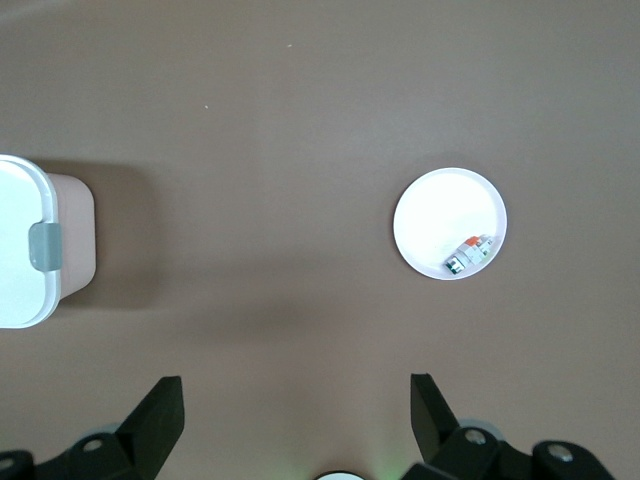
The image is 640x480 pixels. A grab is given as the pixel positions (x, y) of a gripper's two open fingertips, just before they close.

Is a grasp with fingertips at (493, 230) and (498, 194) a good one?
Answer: No

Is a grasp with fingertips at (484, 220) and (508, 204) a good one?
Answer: Yes

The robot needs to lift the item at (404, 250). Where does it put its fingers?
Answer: [[461, 185], [468, 164]]

